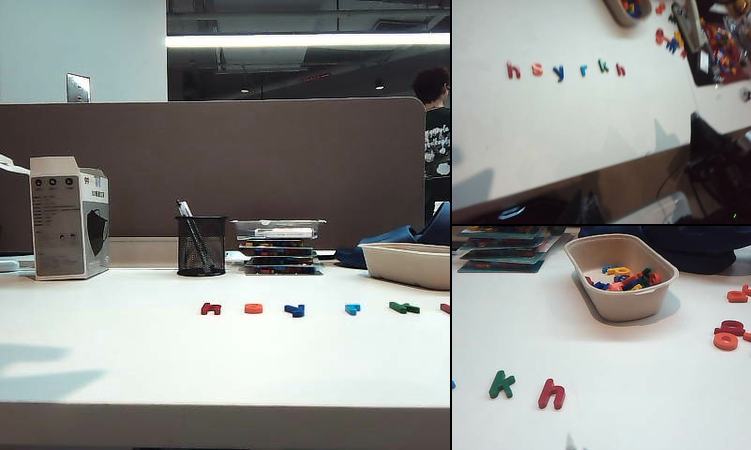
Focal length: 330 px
Quick check: how far is the table at 664,433 from the point at 480,303?
[A] 30.5 centimetres [B] 49.7 centimetres [C] 18.7 centimetres [D] 81.0 centimetres
-> A
Where along the depth axis is the table at 664,433, counting from the camera?
[A] 120.2 centimetres [B] 26.4 centimetres [C] 56.3 centimetres [D] 256.6 centimetres
-> B
Which is nearer to the camera, would you say: the point at 713,383 or the point at 650,237?
[A] the point at 650,237 [B] the point at 713,383
-> B
Could you check which is nearer to the camera, the point at 597,269 or the point at 628,446?
[A] the point at 597,269 [B] the point at 628,446
-> B
Tell me if the point at 679,347 is nearer to the camera than 70 centimetres.
[A] Yes [B] No
-> A
For the point at 545,262 and the point at 480,303, whose distance to the camera is larger?
[A] the point at 545,262 [B] the point at 480,303
-> A
What is the Euclidean distance between the point at 650,237 and the point at 597,269?
[A] 29.5 centimetres [B] 9.5 centimetres [C] 16.7 centimetres
-> B
